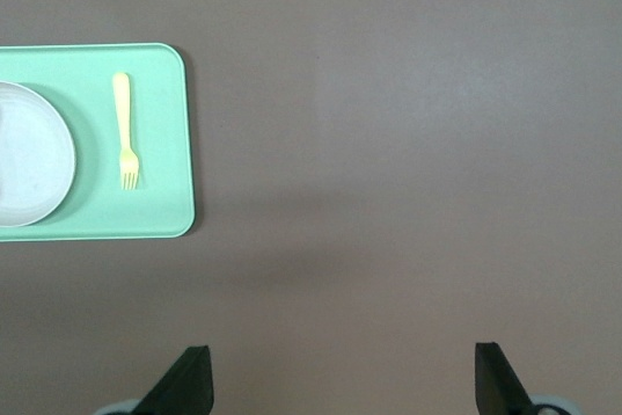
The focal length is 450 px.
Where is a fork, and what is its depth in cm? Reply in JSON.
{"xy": [122, 128], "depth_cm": 61.3}
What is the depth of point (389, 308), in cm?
64.6
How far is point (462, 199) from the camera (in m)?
0.627
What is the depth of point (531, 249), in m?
0.635
